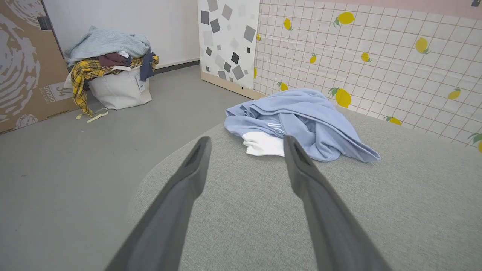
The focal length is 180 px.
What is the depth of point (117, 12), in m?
1.265
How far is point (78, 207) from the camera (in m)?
0.612
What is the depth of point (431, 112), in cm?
74.7
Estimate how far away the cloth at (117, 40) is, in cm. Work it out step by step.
Physical size ≈ 40.6 cm
Edges: (73, 47), (146, 37)
Apparent size = √((146 - 73)² + (47 - 37)²) = 74 px
Depth = focal length × physical size / apparent size = 180 × 40.6 / 74 = 98.8 cm
